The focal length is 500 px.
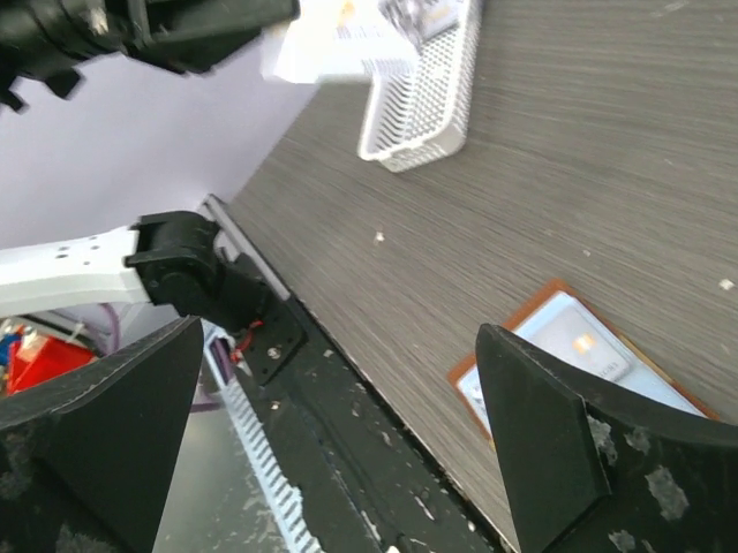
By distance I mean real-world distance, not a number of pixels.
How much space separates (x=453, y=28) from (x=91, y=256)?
1.449 ft

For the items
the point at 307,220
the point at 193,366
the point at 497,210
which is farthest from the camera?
the point at 307,220

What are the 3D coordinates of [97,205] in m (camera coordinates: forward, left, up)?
(0.701, 0.395, 0.103)

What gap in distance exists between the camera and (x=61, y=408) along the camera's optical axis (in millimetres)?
79

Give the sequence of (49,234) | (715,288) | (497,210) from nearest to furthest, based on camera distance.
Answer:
(715,288) < (497,210) < (49,234)

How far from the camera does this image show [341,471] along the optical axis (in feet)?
1.252

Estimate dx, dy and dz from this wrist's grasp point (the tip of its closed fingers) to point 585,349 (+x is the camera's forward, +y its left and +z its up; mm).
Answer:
(152, -138, -26)

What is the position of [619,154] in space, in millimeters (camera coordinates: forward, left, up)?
(359, -176, 86)

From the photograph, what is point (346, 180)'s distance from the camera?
0.558 meters

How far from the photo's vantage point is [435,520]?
0.320 m

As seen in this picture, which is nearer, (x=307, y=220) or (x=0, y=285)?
(x=0, y=285)

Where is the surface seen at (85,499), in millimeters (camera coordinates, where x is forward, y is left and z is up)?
(83, 49, -38)

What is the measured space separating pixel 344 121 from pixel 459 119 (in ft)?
0.665

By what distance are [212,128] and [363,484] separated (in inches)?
22.49

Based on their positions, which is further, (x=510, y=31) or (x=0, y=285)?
(x=510, y=31)

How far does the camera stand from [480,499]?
309 millimetres

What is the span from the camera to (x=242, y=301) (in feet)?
1.653

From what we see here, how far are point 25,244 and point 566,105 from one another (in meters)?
0.702

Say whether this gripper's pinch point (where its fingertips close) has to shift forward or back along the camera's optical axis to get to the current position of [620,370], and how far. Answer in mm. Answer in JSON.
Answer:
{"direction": "forward", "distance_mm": 134}

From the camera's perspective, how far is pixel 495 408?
13.3 cm

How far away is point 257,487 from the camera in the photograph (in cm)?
42.7

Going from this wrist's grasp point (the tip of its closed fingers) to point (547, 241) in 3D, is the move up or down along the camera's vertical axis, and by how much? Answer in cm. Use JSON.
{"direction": "up", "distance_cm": 4.3}

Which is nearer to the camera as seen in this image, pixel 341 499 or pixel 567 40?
pixel 341 499

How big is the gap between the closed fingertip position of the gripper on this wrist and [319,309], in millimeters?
340

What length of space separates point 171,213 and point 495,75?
1.111ft

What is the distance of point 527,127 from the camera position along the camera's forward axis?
426 mm
